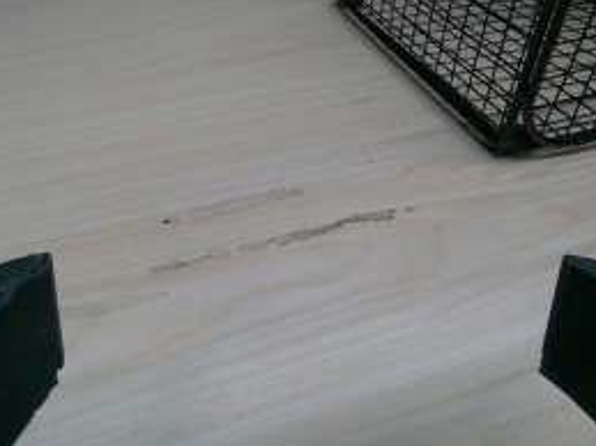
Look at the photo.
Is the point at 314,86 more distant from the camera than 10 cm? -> yep
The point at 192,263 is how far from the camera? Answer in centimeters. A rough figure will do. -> About 18 cm from the camera.
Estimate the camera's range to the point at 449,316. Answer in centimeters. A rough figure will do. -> 16 cm, roughly.
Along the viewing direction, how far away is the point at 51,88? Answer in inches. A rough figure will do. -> Somewhere near 11 in.
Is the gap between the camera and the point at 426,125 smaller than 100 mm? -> nope
